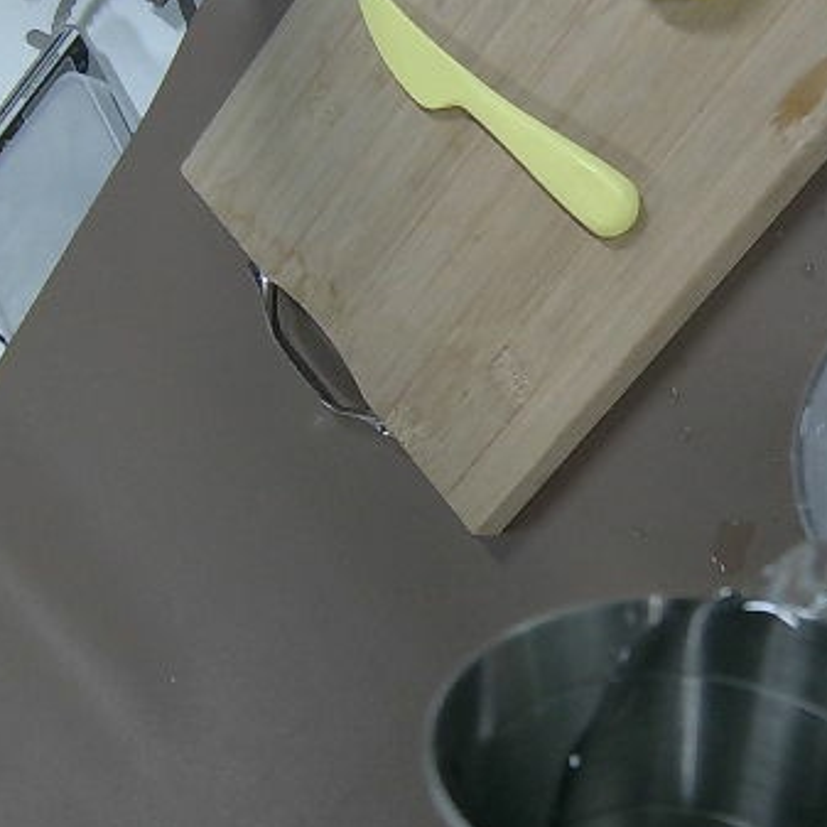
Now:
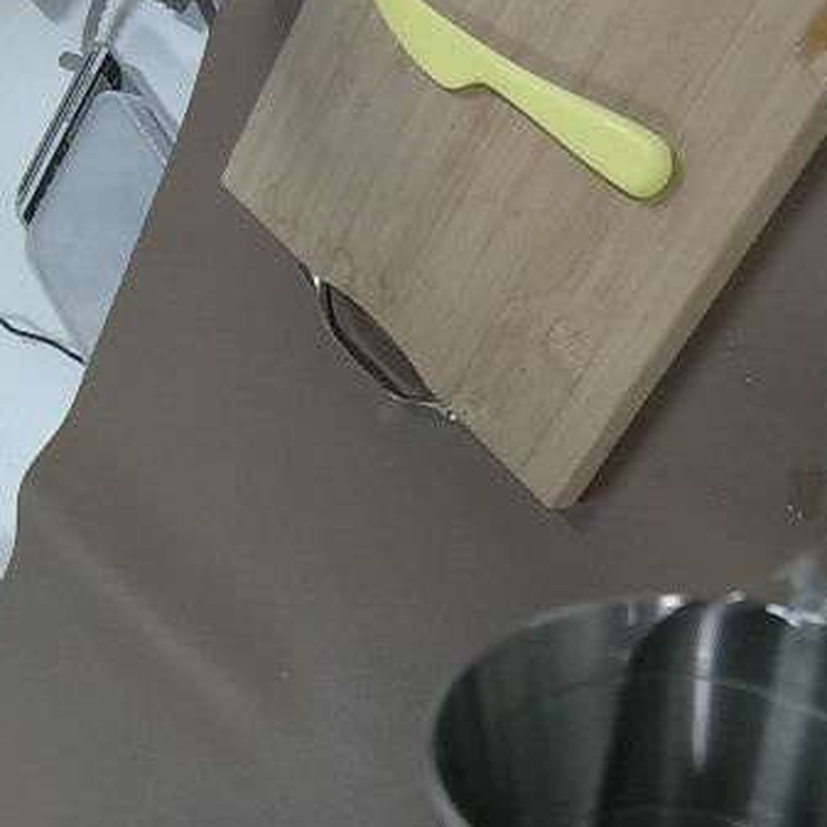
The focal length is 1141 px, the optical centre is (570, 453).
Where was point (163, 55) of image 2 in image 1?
[134, 45]
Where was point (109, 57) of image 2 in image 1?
[78, 40]
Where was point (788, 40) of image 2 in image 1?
[766, 104]
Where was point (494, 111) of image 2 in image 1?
[469, 136]
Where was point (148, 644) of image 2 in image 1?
[32, 634]
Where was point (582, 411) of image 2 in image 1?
[519, 440]
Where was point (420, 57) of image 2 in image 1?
[401, 74]
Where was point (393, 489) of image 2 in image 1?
[314, 500]
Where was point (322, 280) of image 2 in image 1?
[270, 281]
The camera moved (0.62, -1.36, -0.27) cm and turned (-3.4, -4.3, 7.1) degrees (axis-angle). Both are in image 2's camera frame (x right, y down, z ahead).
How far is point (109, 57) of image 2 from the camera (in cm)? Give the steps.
Same point in image 1: (78, 40)
Lens distortion: small
With the camera's turn undone = (78, 40) rotated by (3.4, 4.3, -7.1) degrees = (117, 35)
Parallax in y = 35 - 57 = -22 px
Pixels from centre = 35 - 453 = -418 px
Depth = (focal length · move down - pixels from centre · move ahead) / parallax = (1141 · (-1.36) - (-418) · (-0.27)) / (-22) = (-1551.76 - 112.86) / (-22) = -1664.62 / (-22) = 75.7 cm
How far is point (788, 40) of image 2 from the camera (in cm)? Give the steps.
Same point in image 1: (766, 104)
Lens distortion: small
With the camera's turn undone = (766, 104) rotated by (3.4, 4.3, -7.1) degrees = (810, -5)
Parallax in y = -5 - 40 = -45 px
Pixels from centre = -5 - 453 = -458 px
Depth = (focal length · move down - pixels from centre · move ahead) / parallax = (1141 · (-1.36) - (-458) · (-0.27)) / (-45) = (-1551.76 - 123.66) / (-45) = -1675.42 / (-45) = 37.2 cm
